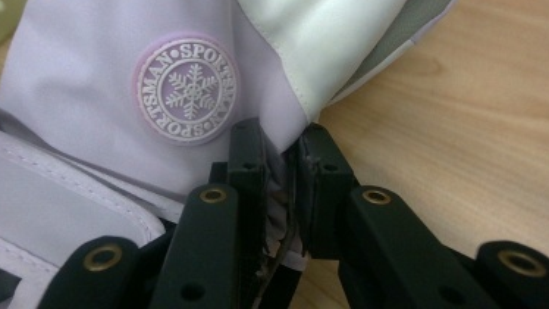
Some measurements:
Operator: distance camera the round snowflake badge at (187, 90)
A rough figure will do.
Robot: 9 cm
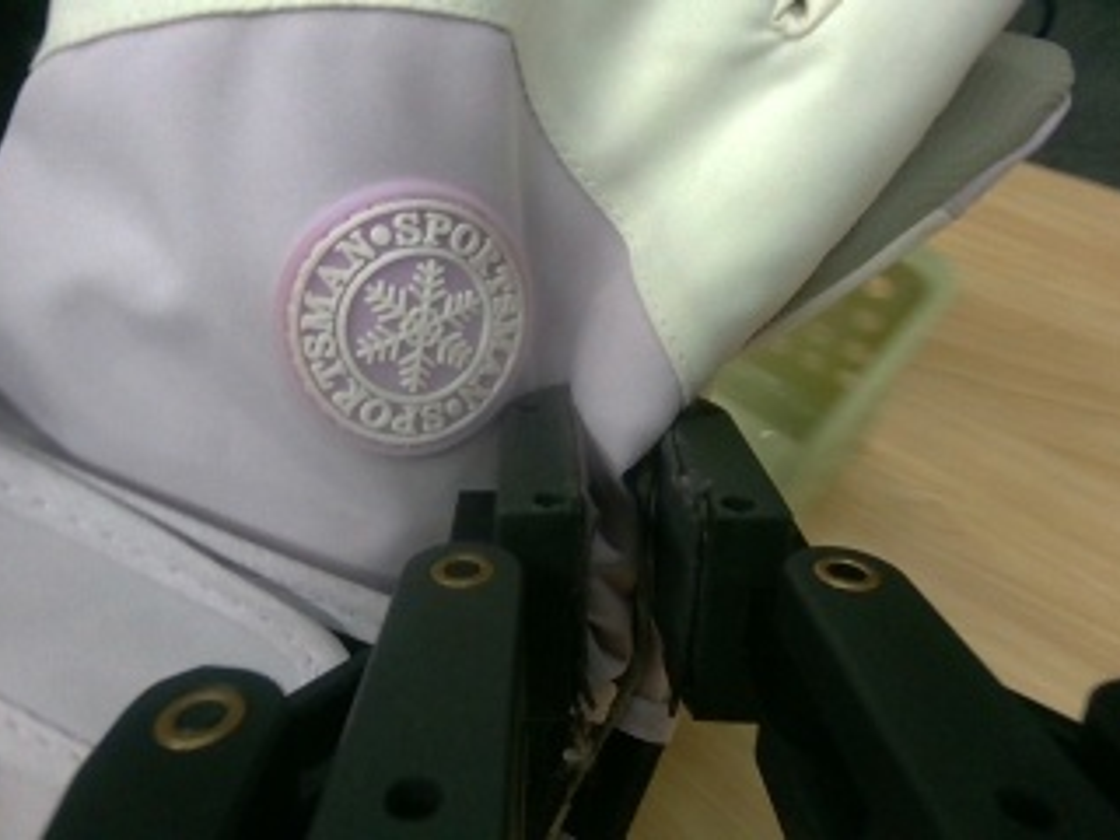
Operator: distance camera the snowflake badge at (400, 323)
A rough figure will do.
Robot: 9 cm
